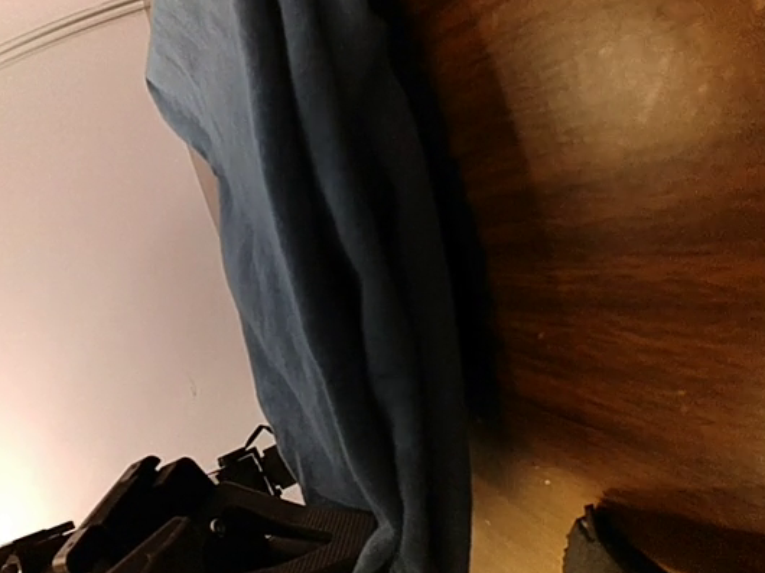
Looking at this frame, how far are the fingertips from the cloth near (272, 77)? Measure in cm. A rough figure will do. 10cm
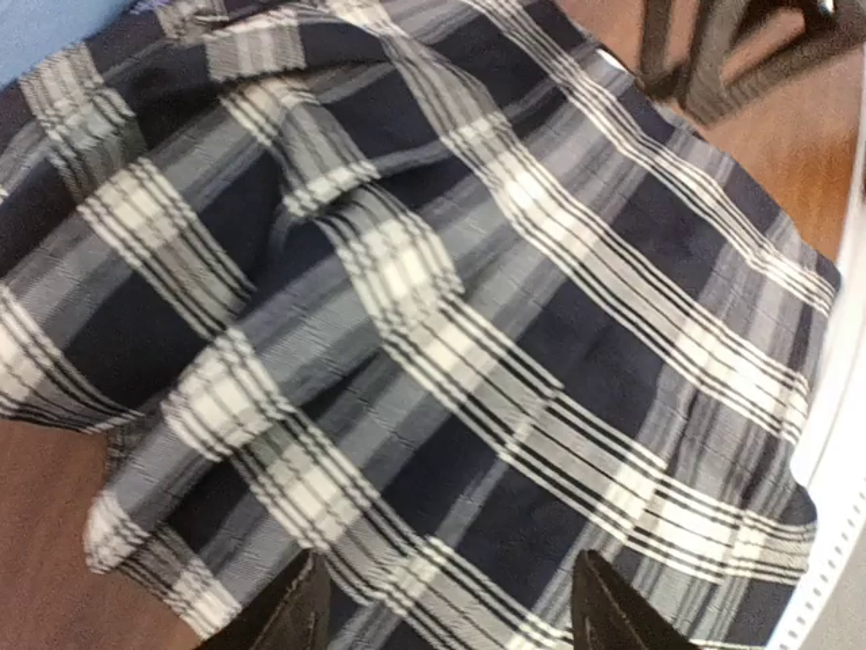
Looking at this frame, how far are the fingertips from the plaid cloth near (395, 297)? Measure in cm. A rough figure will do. 10cm
